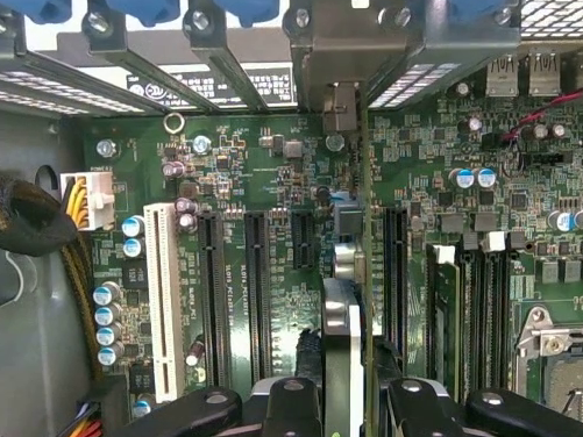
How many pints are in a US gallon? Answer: There are 8 US pints in a US gallon.
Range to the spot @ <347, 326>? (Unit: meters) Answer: 0.139 m.
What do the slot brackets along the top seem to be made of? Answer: They seem to be made of metal.
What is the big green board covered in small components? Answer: A computer motherboard
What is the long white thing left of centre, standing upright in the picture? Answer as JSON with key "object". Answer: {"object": "expansion slot"}
